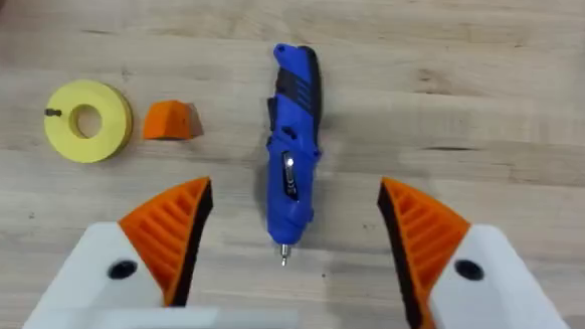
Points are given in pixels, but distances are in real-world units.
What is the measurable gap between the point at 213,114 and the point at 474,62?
0.297 meters

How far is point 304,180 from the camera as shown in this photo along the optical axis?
376mm

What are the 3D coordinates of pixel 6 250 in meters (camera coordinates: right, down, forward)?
(-0.330, 0.099, 0.416)

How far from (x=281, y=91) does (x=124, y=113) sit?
0.571 feet

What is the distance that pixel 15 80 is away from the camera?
0.409 meters

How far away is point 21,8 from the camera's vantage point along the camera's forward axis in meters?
0.405

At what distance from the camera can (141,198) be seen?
41.5cm

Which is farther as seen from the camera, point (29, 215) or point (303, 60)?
point (29, 215)

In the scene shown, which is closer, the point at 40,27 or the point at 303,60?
the point at 303,60

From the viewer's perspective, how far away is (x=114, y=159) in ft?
1.355

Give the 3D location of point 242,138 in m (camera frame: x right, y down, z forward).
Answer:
(-0.056, -0.030, 0.414)

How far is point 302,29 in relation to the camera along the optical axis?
410 mm

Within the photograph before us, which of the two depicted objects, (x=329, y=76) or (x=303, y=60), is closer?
(x=303, y=60)

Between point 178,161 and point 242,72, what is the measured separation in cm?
12.3

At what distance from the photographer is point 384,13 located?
0.410 m

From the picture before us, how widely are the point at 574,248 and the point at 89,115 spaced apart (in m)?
0.568

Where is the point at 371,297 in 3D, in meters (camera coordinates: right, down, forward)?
(0.090, 0.153, 0.423)

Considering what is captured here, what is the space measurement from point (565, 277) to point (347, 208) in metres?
0.261

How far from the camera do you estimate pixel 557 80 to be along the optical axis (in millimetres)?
415

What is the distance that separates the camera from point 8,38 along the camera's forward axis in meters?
0.407

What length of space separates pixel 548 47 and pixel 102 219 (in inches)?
21.16
